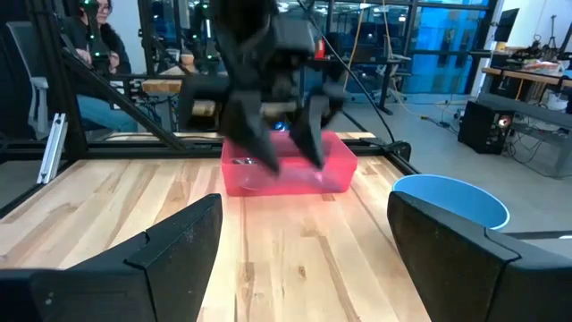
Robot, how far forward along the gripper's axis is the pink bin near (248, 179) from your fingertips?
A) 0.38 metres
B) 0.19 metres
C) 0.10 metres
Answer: A
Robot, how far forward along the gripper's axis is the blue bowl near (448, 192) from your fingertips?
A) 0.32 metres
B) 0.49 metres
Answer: A
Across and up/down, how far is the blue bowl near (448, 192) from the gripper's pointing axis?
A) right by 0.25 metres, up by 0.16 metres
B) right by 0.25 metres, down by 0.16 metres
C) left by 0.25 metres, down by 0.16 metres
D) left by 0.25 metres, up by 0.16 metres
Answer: B
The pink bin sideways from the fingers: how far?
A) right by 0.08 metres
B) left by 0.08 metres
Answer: B
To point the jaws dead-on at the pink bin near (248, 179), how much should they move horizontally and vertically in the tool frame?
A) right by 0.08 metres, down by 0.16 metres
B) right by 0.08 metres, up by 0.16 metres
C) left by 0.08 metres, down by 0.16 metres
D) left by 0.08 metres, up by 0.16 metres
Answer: C
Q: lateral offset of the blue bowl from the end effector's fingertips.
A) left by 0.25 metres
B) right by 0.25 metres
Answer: B
